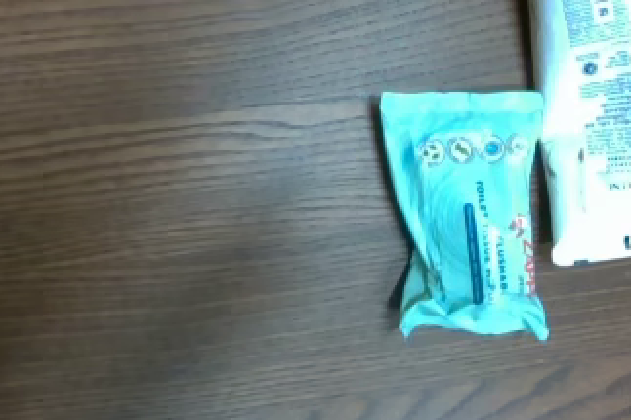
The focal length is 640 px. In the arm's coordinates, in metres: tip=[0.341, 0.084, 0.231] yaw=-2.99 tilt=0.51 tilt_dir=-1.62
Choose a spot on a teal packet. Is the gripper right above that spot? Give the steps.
Teal packet: at (460, 135)
Where the gripper would land: (244, 223)
Error right in the picture ≈ 0.109 m
Error up in the picture ≈ 0.046 m
Picture right, in the arm's axes = (cos(yaw), sin(yaw)) = (cos(-2.99), sin(-2.99)) = (-0.989, -0.151)
Picture up, in the arm's axes = (-sin(yaw), cos(yaw)) = (0.151, -0.989)
Move = error right * picture right + error up * picture up = 0.109 * (-0.989, -0.151) + 0.046 * (0.151, -0.989) = (-0.101, -0.062) m
Goal = tip + move = (0.341, 0.084) + (-0.101, -0.062) = (0.240, 0.022) m
Length of the move = sqrt((-0.101)^2 + (-0.062)^2) = 0.119 m
Lined up (within 0.02 m)? 0.119 >= 0.02, so no
